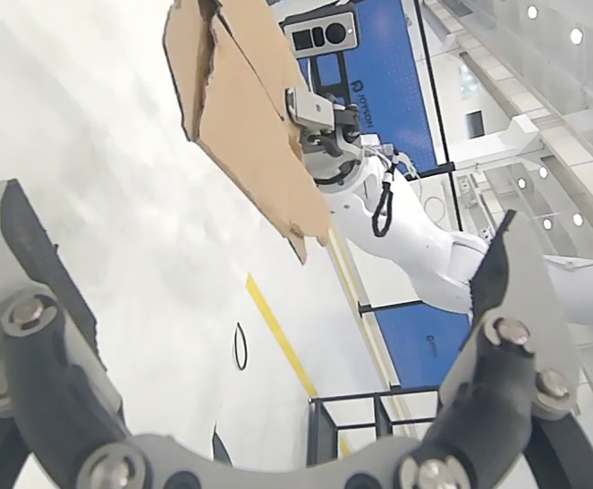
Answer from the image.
Question: Determine whether point column 477, row 373 or point column 432, row 7 is closer to the camera.
A) point column 477, row 373
B) point column 432, row 7
Answer: A) point column 477, row 373

Question: How far is it from point column 582, row 104 over to point column 360, row 64?
A) 3.38 meters
B) 6.09 meters
Answer: A) 3.38 meters

Question: how far apart point column 378, row 80 and point column 417, row 313
A) 0.66 meters
B) 0.37 meters
C) 2.04 meters
D) 1.16 meters
Answer: C) 2.04 meters

Question: I need to know if point column 377, row 477 is closer than 0.031 meters to the camera.
A) No
B) Yes
Answer: A) No

Question: At what distance from the camera does point column 378, row 80 appear?
A) 4.68 meters
B) 7.13 meters
C) 3.08 meters
Answer: C) 3.08 meters

